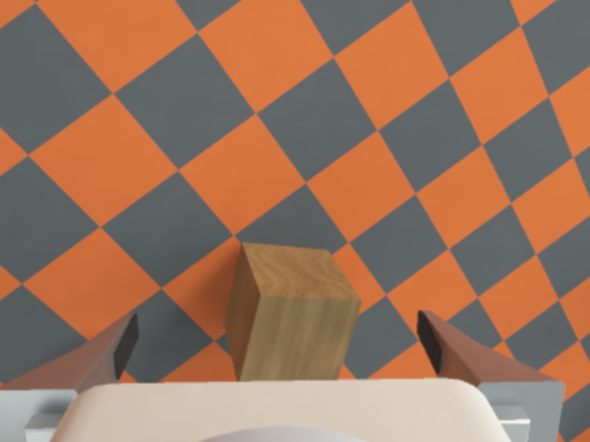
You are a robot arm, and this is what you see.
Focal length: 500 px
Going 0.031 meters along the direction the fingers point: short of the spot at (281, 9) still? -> No
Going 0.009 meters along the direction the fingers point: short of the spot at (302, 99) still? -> Yes
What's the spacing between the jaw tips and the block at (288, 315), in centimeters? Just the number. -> 1.6
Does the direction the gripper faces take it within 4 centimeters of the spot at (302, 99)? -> No
